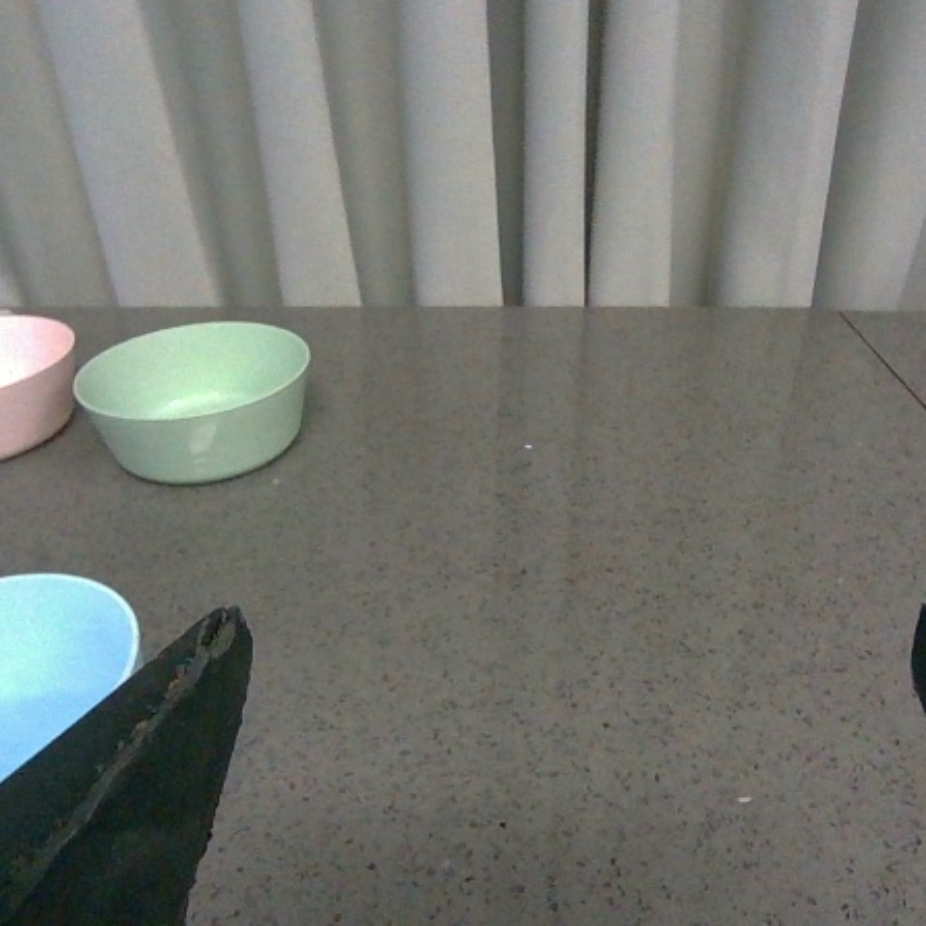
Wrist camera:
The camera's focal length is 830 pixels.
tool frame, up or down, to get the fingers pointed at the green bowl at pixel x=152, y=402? down
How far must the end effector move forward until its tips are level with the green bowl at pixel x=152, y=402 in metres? roughly 0.341 m
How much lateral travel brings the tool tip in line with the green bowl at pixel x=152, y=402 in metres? left: 0.204 m
